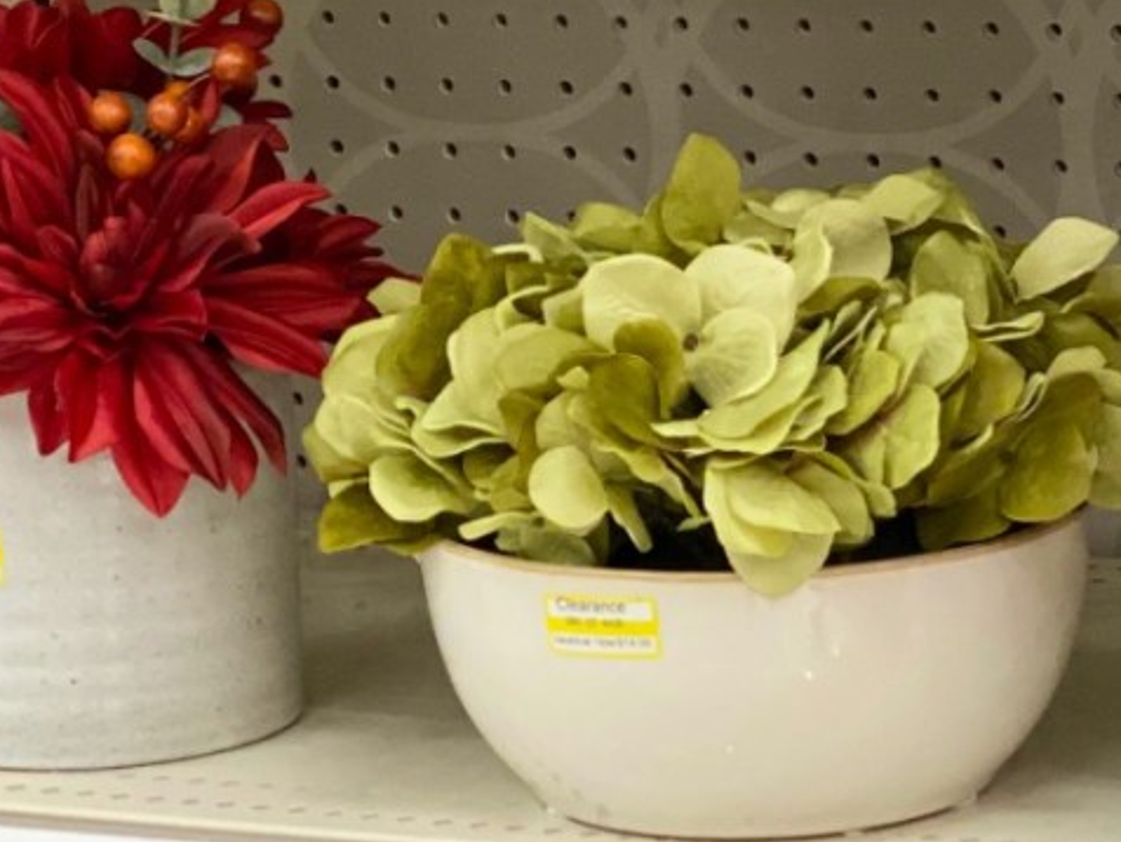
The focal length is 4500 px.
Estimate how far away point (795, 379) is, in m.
1.319
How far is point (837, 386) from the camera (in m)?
1.324
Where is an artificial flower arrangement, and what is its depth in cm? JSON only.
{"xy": [753, 382], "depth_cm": 132.3}
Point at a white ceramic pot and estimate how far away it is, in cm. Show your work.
Location: (762, 683)
Opposite edges: (459, 695), (1061, 673)
Size in the image = sqrt((1061 - 459)^2 + (695 - 673)^2) = 602 px
True size ≈ 18.1 cm
Distance from the camera = focal length * true size / size in the image = 4500 * 18.1 / 602 = 135.3 cm
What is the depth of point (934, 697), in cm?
135.9
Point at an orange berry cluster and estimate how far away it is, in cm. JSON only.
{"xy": [179, 90], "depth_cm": 143.0}
